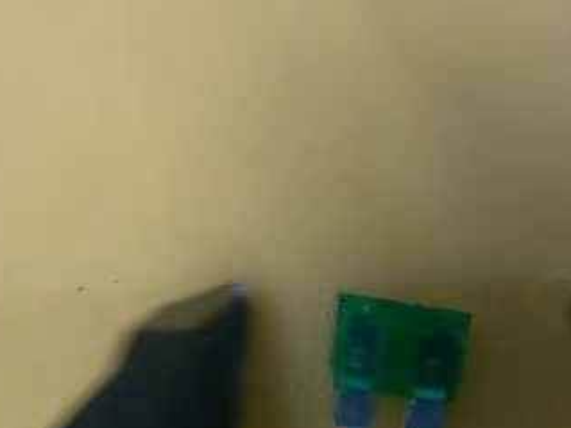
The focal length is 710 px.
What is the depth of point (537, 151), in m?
0.114
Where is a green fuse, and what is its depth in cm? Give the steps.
Pixel: (396, 359)
Opposite edges: (332, 360), (461, 380)
Size in pixels = sqrt((461 - 332)^2 + (380 - 360)^2) = 131 px
True size ≈ 1.8 cm
Distance from the camera = focal length * true size / size in pixels = 710 * 1.8 / 131 = 9.8 cm
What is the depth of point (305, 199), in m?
0.110
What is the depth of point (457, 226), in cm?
10.9
